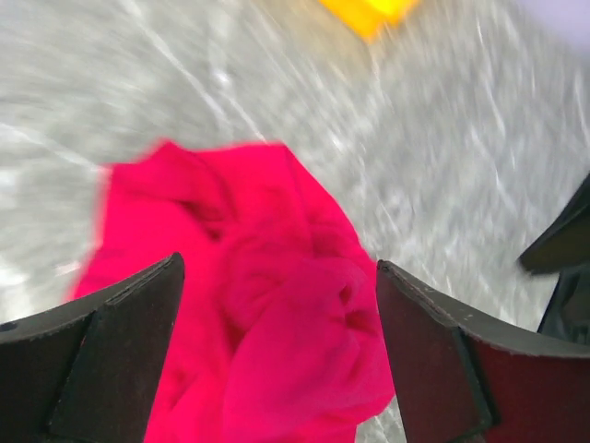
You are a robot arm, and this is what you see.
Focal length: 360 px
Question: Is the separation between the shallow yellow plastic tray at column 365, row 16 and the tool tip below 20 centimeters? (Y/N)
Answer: N

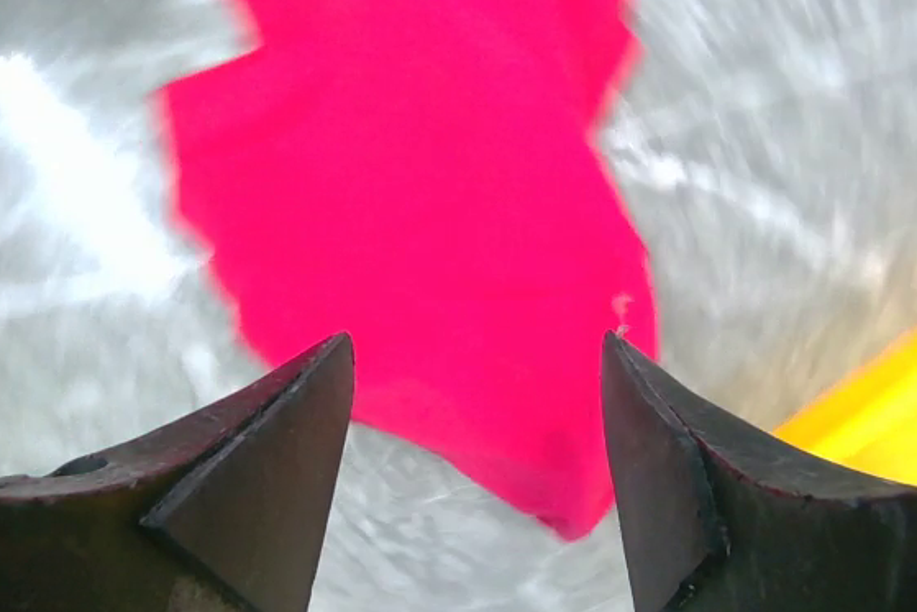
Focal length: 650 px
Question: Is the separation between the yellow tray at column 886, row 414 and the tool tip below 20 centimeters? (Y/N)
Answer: N

